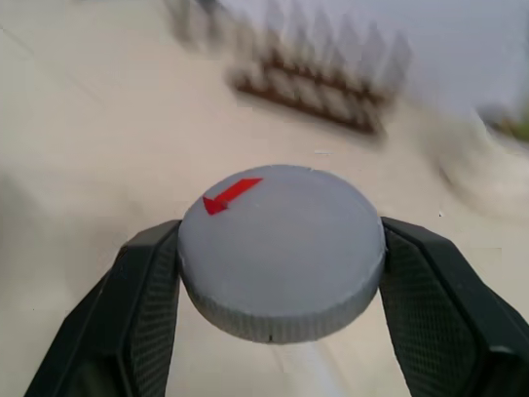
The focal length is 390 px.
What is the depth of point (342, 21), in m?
0.592
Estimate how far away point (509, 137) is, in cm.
37.9
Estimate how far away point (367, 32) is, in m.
0.573
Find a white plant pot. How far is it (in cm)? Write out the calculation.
Position in the image: (507, 177)
Edges: (487, 209), (517, 143)
Apparent span = sqrt((517 - 487)**2 + (209 - 143)**2) = 72 px
Physical span ~ 7.6 cm
Distance from the camera = focal length * physical span / apparent span = 390 * 7.6 / 72 = 41.2 cm
